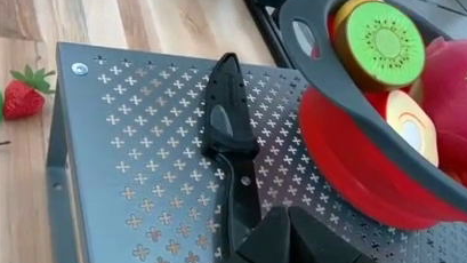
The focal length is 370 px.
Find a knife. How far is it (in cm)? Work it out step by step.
Location: (231, 146)
Edges: (212, 158), (258, 149)
Size in the image = √((258 − 212)² + (158 − 149)²) = 47 px
Actual size ≈ 2.8 cm
Distance from the camera = focal length × actual size ÷ size in the image = 370 × 2.8 ÷ 47 = 22.0 cm
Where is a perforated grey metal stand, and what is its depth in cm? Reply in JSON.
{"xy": [139, 240], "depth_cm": 17.7}
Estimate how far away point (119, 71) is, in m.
0.235
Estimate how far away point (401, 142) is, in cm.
17.7
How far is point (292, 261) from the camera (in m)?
0.087
